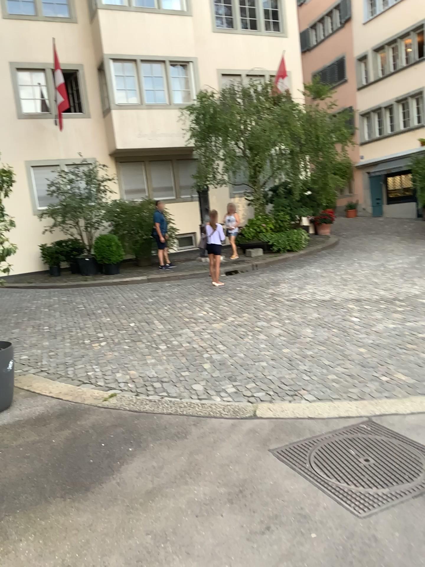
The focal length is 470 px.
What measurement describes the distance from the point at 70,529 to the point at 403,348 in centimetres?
370

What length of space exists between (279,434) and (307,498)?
2.67 feet

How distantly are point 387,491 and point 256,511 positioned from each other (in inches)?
27.6

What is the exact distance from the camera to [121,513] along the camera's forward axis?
2402 millimetres

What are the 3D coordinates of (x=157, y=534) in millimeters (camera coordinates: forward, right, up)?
(2223, -265, -1188)

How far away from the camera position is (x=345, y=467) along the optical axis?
8.91 feet

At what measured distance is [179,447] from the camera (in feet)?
10.2

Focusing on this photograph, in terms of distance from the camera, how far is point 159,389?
4281 mm

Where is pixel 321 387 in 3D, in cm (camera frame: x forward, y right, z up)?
(408, 93, -92)

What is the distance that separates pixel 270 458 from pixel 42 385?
8.49 feet

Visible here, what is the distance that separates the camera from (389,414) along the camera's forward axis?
3461 millimetres

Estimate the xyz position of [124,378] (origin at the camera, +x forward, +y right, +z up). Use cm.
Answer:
(460, -87, -95)

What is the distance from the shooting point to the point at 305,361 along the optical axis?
476 cm

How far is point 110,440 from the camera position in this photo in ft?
10.8

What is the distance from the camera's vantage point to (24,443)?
10.9 ft

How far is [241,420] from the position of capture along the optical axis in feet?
11.5
